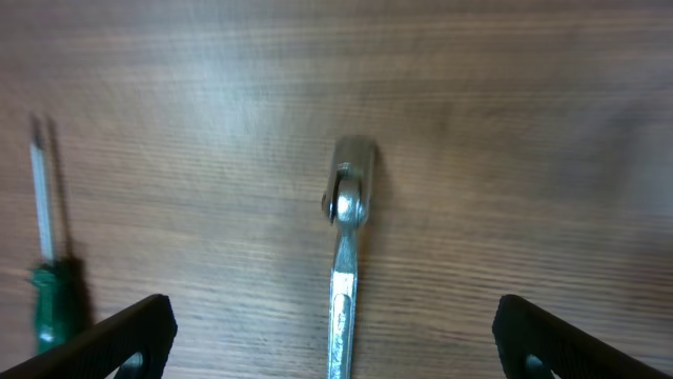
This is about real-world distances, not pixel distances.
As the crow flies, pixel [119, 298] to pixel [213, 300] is 5 centimetres.
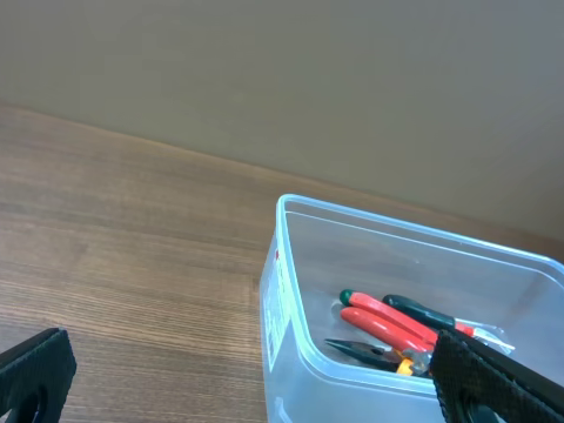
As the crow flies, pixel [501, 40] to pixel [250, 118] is 37 centimetres.
